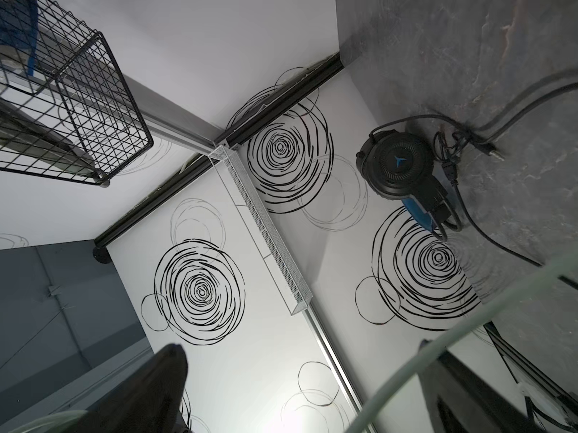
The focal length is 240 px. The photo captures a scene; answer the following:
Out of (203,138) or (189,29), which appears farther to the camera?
(203,138)

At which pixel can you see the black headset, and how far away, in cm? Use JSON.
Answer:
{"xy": [397, 165], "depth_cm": 36.1}

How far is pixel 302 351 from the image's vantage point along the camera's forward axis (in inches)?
27.36

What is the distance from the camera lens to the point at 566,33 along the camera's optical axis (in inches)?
5.03

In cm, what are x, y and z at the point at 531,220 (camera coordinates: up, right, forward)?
(-0.4, 24.5, 23.1)

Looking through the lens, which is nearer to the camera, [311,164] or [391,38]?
[391,38]

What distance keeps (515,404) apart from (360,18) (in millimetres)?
858

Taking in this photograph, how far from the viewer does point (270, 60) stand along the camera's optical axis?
56.6 cm

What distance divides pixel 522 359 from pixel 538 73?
21.04 inches

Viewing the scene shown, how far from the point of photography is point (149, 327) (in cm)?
84.2

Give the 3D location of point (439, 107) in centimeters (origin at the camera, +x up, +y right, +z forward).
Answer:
(12.4, 18.3, 28.3)

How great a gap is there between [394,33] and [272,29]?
0.950ft

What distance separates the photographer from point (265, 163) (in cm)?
72.0

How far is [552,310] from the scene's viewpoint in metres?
0.277

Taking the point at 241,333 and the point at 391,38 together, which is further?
the point at 241,333

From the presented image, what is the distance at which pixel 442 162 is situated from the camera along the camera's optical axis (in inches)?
13.15

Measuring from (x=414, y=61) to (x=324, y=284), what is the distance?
536 millimetres

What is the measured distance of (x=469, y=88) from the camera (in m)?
0.220
